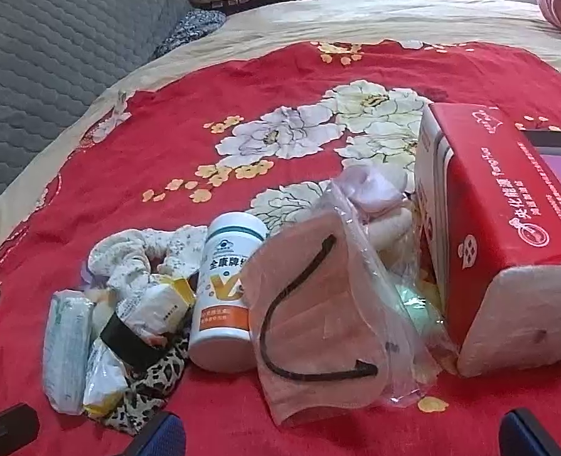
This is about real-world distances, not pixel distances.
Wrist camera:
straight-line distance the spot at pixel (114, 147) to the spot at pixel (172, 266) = 16 in.
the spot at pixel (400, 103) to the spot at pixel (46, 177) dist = 24 in.
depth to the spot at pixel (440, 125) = 10 in.
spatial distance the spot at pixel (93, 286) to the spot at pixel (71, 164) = 17 in.
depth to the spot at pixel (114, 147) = 23 in.
